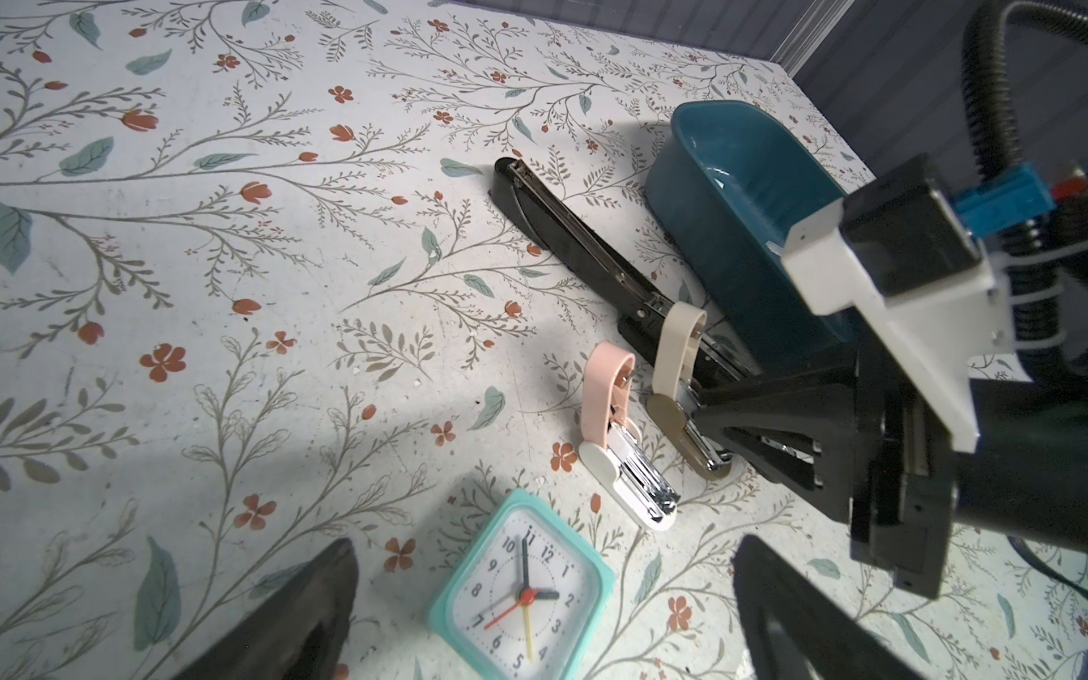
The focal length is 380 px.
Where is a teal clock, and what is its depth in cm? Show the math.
Location: (519, 605)
Edge pixels: (464, 557), (588, 640)
Size in pixels = √((588 − 464)² + (640 − 557)²) = 149 px
True size ≈ 6.1 cm
Distance from the camera = focal length × true size / size in pixels = 380 × 6.1 / 149 = 15.6 cm
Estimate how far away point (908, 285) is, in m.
0.127
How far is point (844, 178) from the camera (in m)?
0.534
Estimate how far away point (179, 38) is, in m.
0.258
